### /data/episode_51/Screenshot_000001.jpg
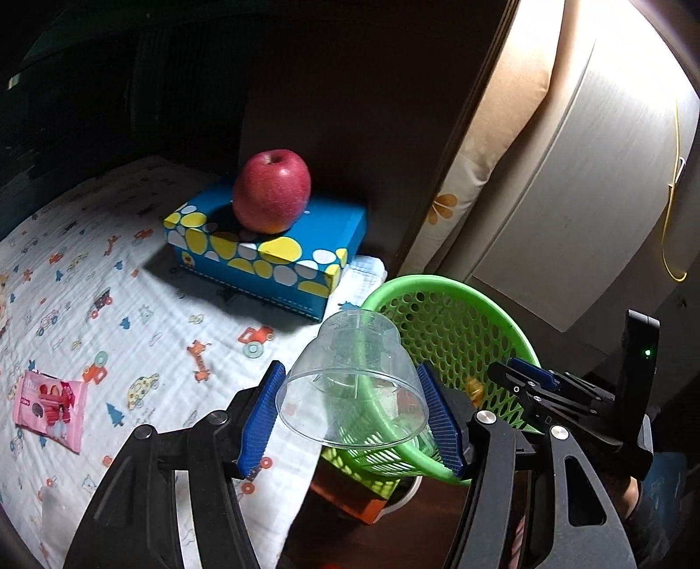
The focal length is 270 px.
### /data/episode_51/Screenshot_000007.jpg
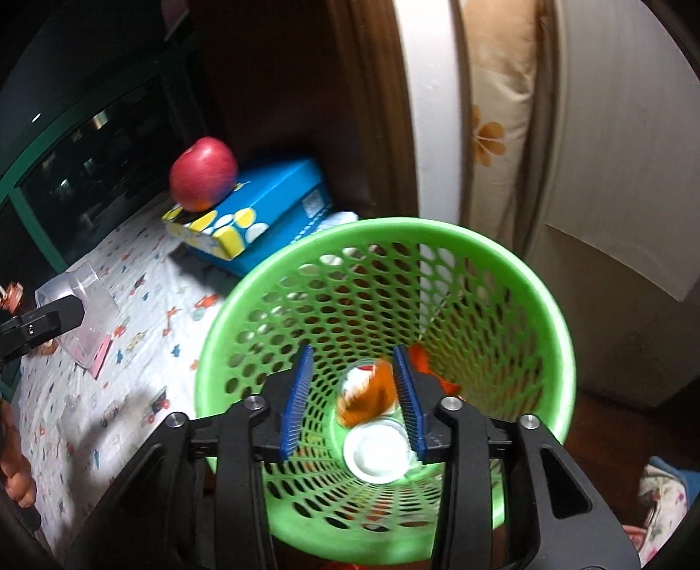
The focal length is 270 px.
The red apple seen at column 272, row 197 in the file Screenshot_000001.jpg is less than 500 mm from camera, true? Yes.
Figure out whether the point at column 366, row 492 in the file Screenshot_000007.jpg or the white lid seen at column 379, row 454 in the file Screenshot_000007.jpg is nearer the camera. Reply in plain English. The point at column 366, row 492 in the file Screenshot_000007.jpg is closer to the camera.
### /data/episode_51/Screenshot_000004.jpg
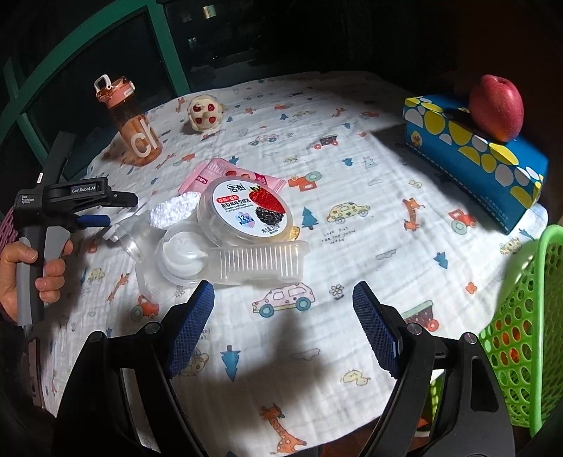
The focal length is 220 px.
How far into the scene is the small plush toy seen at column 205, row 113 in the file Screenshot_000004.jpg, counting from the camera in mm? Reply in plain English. Approximately 389 mm.
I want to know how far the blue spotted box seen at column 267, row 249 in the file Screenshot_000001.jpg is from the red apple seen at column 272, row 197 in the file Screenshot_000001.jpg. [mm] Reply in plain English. My estimate is 53 mm.
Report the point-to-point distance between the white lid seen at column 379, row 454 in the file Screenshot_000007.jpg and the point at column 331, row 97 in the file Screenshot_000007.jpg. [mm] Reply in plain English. That's roughly 415 mm.
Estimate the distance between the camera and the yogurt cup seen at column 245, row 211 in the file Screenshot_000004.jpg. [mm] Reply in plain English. The camera is 189 mm from the yogurt cup seen at column 245, row 211 in the file Screenshot_000004.jpg.
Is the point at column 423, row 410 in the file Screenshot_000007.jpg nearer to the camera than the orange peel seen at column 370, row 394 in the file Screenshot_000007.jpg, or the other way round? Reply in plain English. The point at column 423, row 410 in the file Screenshot_000007.jpg, it seems.
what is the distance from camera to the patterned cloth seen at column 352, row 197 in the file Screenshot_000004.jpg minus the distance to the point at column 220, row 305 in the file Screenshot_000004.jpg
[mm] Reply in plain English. The patterned cloth seen at column 352, row 197 in the file Screenshot_000004.jpg is 55 mm farther back.
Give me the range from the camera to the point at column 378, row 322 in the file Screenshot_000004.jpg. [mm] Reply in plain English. Roughly 79 mm.
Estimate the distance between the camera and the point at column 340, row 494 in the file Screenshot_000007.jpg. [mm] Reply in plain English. It's 186 mm away.
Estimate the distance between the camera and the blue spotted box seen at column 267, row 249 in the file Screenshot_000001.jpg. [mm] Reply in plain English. 255 mm, roughly.
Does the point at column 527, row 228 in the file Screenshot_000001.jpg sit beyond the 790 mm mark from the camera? No.
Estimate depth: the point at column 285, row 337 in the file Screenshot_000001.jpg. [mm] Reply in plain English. It's 289 mm away.
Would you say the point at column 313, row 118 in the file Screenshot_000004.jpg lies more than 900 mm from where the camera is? No.
